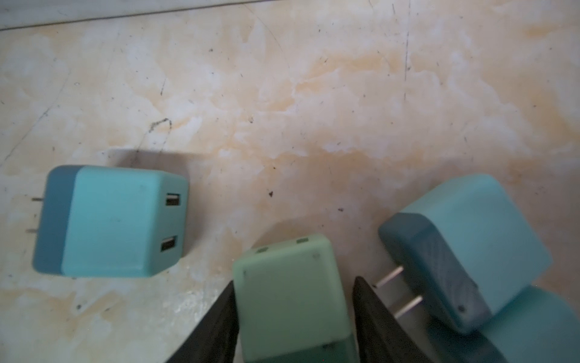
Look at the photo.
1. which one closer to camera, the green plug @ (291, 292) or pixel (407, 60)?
the green plug @ (291, 292)
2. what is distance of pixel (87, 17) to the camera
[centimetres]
about 11.5 centimetres
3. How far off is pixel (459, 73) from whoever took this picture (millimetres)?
about 109 millimetres
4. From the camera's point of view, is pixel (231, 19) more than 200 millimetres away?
no
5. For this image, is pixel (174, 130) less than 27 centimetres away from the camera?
yes
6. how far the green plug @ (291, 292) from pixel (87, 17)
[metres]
about 0.175 metres
